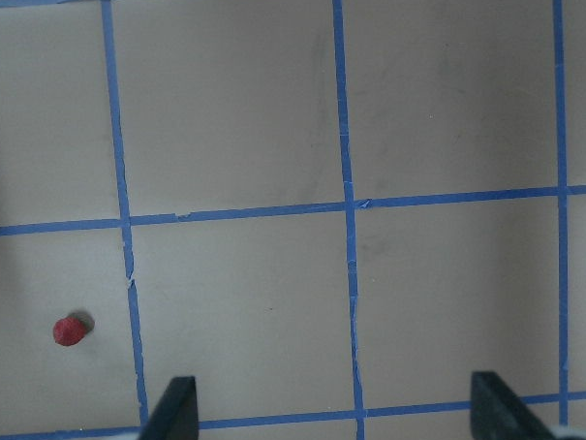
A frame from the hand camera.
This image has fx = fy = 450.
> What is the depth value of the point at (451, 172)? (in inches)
I'd say 19.3in.
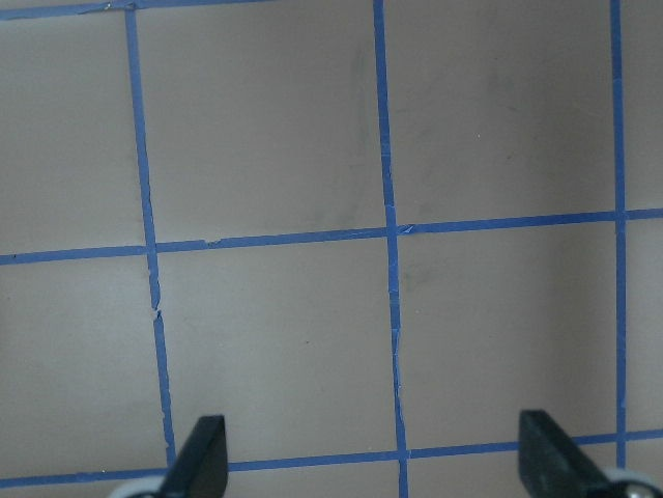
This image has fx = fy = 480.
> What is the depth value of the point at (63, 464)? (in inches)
I'd say 19.8in.
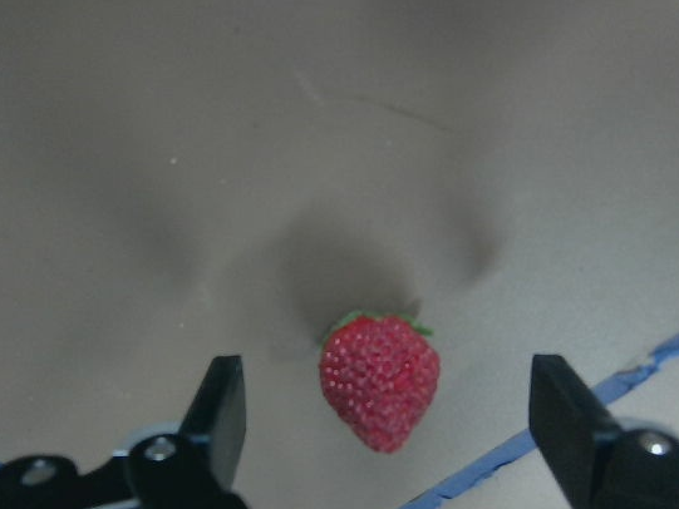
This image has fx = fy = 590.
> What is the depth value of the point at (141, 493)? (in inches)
I'd say 3.7in.
